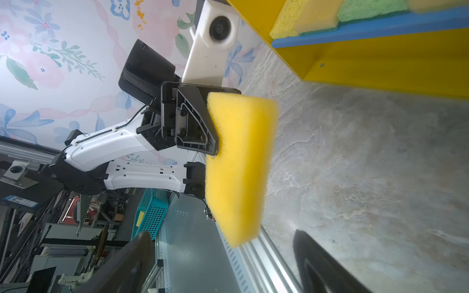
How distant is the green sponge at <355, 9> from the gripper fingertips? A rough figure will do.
Roughly 0.28m.
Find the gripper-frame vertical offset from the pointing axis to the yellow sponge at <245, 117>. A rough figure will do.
0.06m up.
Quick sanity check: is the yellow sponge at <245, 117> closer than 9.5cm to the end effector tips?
yes
